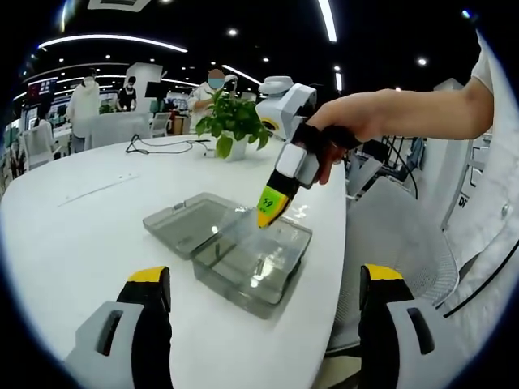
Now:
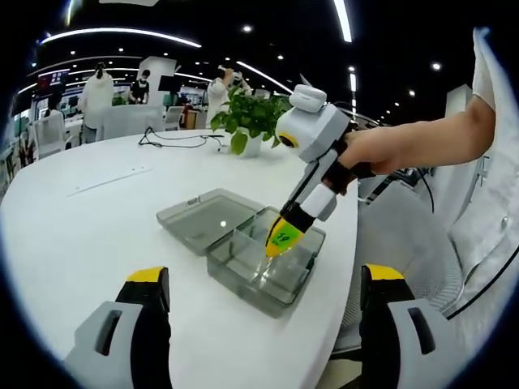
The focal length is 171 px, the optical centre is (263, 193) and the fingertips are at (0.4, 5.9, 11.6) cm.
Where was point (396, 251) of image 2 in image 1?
[388, 246]
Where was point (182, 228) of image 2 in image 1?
[168, 233]
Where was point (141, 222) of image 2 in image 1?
[129, 228]
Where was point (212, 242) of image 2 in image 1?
[197, 246]
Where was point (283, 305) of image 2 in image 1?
[270, 305]
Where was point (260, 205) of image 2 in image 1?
[245, 207]
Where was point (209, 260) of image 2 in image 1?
[195, 264]
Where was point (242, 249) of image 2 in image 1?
[227, 251]
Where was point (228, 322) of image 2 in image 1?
[217, 324]
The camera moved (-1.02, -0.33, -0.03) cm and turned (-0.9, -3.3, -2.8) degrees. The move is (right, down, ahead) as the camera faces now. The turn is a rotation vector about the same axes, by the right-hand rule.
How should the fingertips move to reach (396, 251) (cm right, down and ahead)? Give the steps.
In image 1: (388, 246)
Lens distortion: too large to triangulate
Depth by eye ~ 22.3 cm
Right of the camera ~ 23.9 cm
Down from the camera ~ 10.4 cm
From the fingertips = (right, down, depth) - fingertips = (23.9, 10.4, 22.3) - (0.4, 5.9, 11.6) = (23.5, 4.5, 10.7) cm
Would the fingertips close on that exact spot? no
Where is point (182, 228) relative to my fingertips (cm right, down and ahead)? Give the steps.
In image 1: (168, 233)
Lens distortion: too large to triangulate
Depth by eye ~ 22.6 cm
Right of the camera ~ -11.9 cm
Down from the camera ~ 5.2 cm
From the fingertips = (right, down, depth) - fingertips = (-11.9, 5.2, 22.6) - (0.4, 5.9, 11.6) = (-12.3, -0.7, 11.0) cm
Would the fingertips close on that exact spot? no
